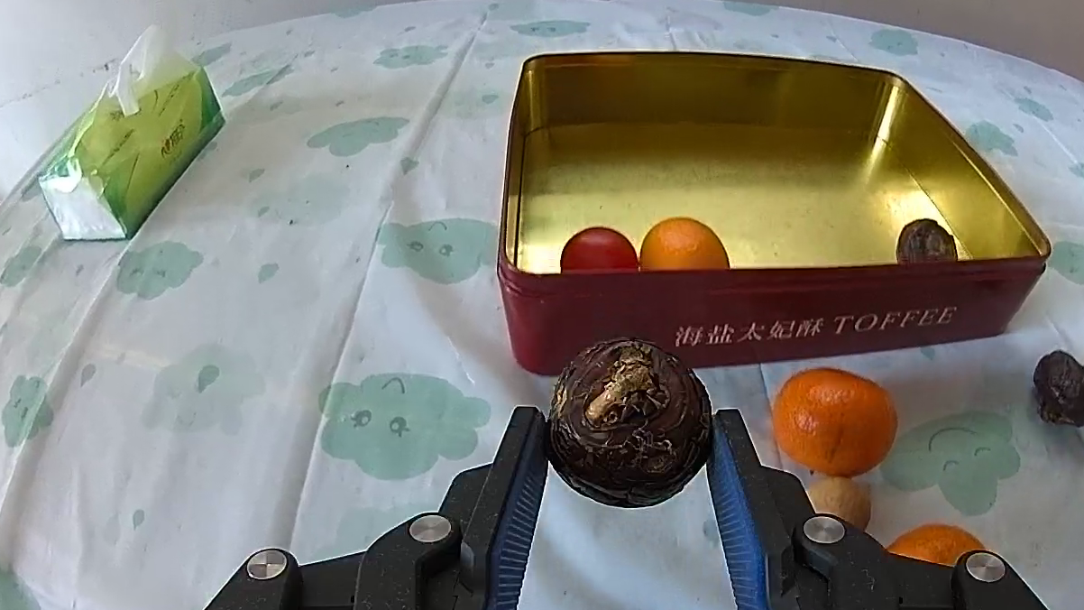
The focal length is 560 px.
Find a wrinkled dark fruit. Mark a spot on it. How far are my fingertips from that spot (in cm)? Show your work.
Where the fingertips would meet: pixel (623, 423), depth ≈ 13.1 cm
Wrinkled dark fruit: pixel (629, 411), depth ≈ 10.8 cm
Forward = object depth − fingertip depth = 10.8 − 13.1 = -2.3 cm
Right of the fingertips ≈ 0.1 cm
Down from the fingertips ≈ -0.8 cm
Total distance = √(forward² + right² + down²) = √((-2.3)² + 0.1² + (-0.8)²) = 2.4 cm
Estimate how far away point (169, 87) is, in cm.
27.0
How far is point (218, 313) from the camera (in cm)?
21.2
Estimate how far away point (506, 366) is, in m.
0.20
